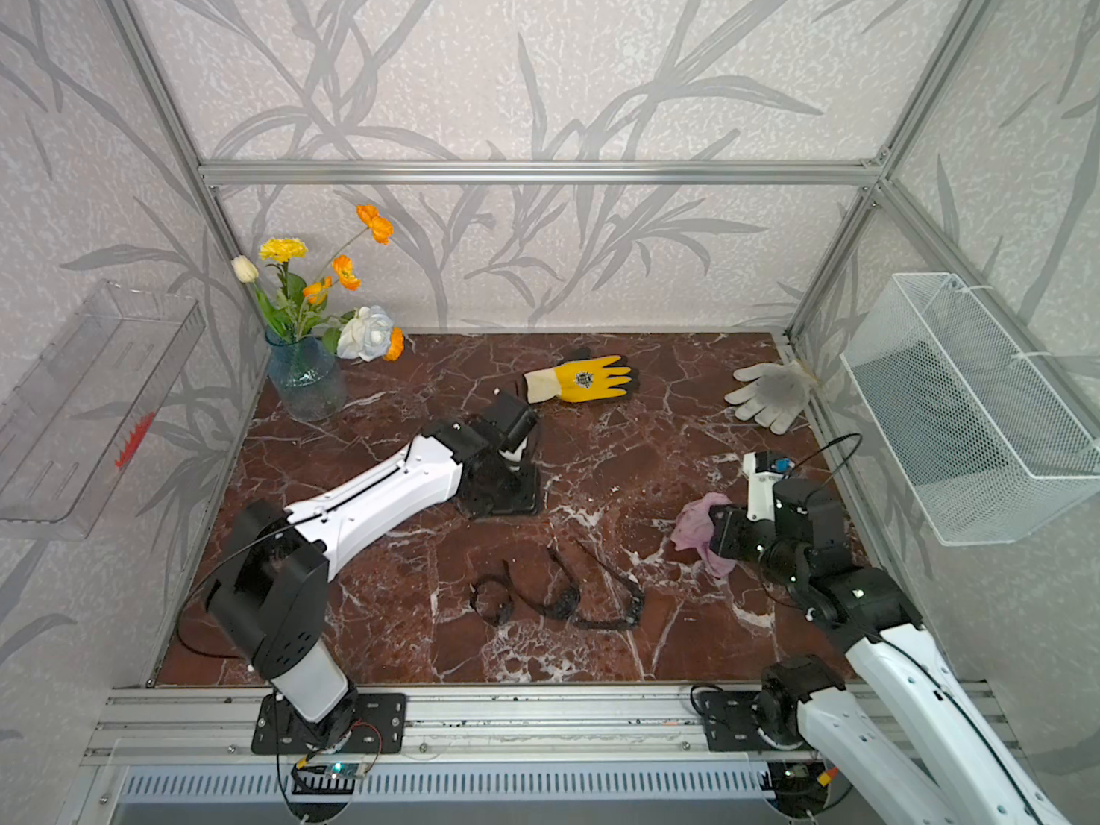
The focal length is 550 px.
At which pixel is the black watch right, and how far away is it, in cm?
(635, 615), 80.5 cm
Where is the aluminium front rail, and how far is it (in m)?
(666, 725), 0.763 m
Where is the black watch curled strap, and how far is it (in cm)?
(490, 599), 86.2 cm
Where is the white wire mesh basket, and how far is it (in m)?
(921, 374), 0.989 m
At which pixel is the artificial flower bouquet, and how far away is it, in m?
(364, 333), 0.832 m
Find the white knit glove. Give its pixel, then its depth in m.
(776, 392), 1.120 m
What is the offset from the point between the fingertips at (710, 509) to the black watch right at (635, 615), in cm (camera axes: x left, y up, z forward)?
10.8, -15.5, 0.3
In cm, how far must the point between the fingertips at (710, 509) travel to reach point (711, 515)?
1.4
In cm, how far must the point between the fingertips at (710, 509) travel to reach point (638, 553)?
16.6
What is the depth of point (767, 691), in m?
0.665
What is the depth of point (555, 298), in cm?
122.1
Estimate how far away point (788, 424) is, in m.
1.073
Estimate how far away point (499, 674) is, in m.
0.793
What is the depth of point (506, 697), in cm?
78.3
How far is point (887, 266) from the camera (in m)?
0.991
